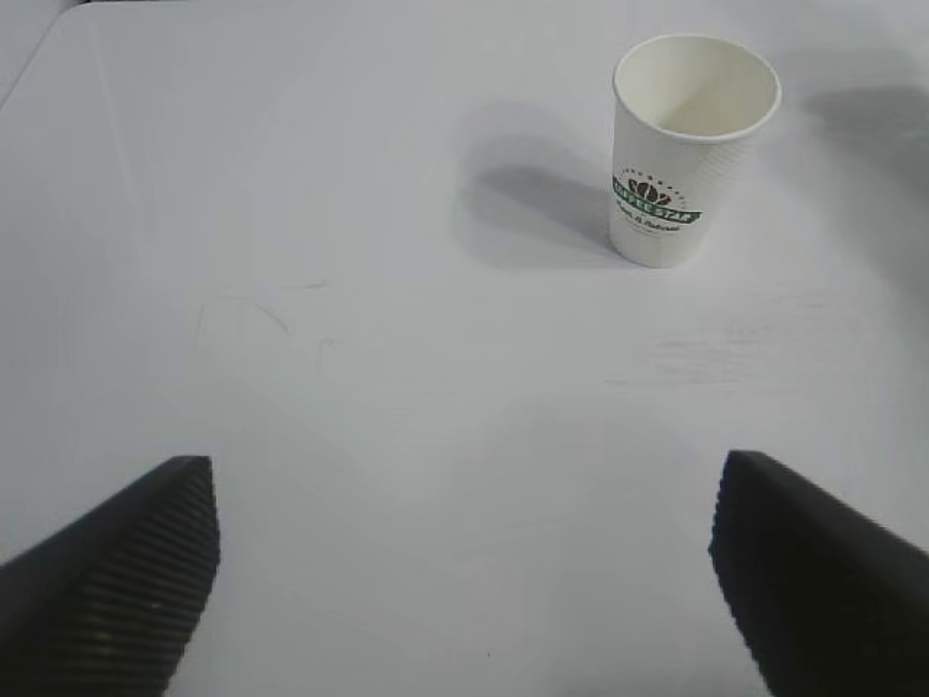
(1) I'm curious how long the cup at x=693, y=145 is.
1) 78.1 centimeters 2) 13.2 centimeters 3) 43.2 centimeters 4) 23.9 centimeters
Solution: 2
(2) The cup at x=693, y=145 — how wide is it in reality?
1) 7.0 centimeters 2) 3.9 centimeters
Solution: 1
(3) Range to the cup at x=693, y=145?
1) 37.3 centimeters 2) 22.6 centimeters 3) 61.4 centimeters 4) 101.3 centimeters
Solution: 1
